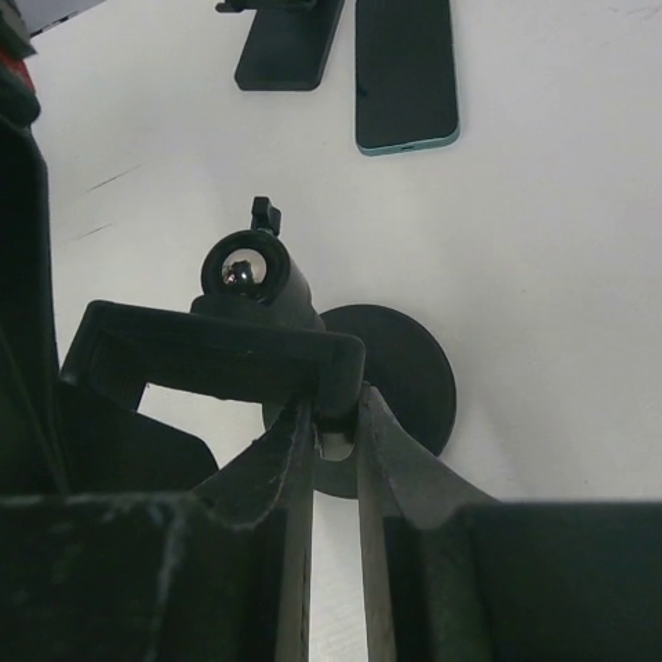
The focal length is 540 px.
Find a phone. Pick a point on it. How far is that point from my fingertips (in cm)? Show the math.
Where the fingertips would meet: pixel (336, 402), depth ≈ 14.9 cm
Phone: pixel (404, 65), depth ≈ 37.9 cm
Forward = object depth - fingertip depth = 37.9 - 14.9 = 23.0 cm
Right of the fingertips ≈ 4.6 cm
Down from the fingertips ≈ -21.1 cm
Straight-line distance = √(forward² + right² + down²) = √(23.0² + 4.6² + (-21.1)²) = 31.5 cm
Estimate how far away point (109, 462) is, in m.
0.10
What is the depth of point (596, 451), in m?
0.28
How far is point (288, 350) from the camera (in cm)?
13.2
